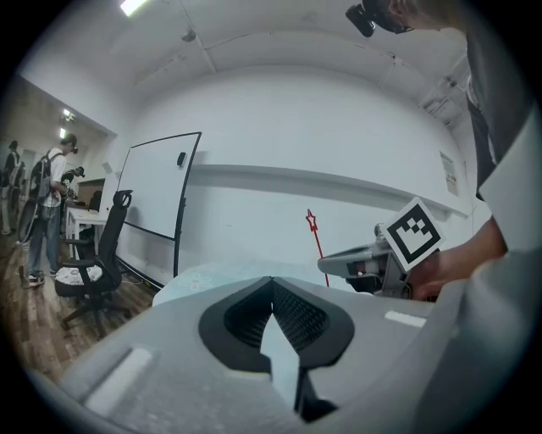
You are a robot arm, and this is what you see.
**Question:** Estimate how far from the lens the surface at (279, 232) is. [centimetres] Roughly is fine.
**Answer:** 108 centimetres.

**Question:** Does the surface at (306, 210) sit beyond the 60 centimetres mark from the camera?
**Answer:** Yes.

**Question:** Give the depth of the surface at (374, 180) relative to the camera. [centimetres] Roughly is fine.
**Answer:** 89 centimetres.

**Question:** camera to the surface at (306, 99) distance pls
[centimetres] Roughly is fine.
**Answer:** 103 centimetres.

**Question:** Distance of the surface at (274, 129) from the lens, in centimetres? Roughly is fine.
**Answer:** 101 centimetres.

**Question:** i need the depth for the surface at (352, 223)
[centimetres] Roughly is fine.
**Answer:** 104 centimetres.

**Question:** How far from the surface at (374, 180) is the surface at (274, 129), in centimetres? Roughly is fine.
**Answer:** 97 centimetres.

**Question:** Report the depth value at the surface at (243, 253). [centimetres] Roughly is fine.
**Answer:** 109 centimetres.

